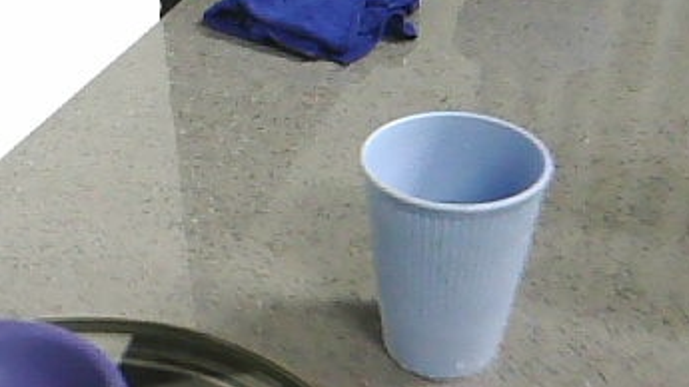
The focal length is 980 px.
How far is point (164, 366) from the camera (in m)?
0.259
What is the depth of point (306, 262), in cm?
55.2
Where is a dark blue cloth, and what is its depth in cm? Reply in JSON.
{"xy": [328, 8], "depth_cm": 77.4}
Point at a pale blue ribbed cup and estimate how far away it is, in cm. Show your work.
Location: (458, 180)
Edge pixels: (451, 112), (481, 369)
Apparent size = sqrt((481 - 451)^2 + (369 - 112)^2) = 259 px
Actual size: about 12.3 cm
Depth = focal length * actual size / apparent size = 980 * 12.3 / 259 = 46.5 cm
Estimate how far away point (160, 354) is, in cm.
26.2
